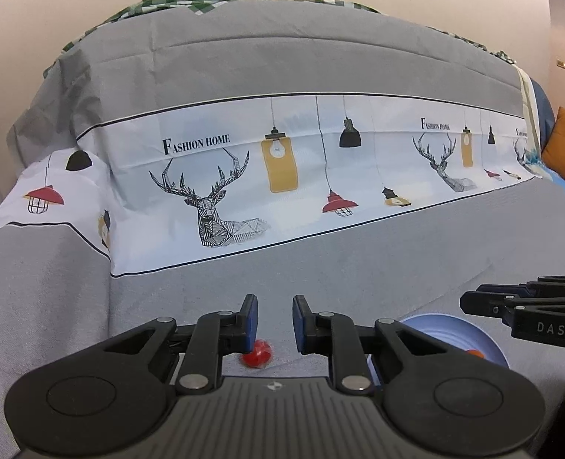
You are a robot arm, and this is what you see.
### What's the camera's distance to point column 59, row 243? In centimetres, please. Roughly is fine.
25 cm

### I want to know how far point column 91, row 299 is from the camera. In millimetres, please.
270 mm

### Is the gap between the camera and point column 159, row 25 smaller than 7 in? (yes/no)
No

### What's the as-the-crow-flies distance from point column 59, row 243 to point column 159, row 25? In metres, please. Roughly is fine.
0.43 m

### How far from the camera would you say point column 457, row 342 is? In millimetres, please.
287 mm

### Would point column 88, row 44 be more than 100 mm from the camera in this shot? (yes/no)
Yes

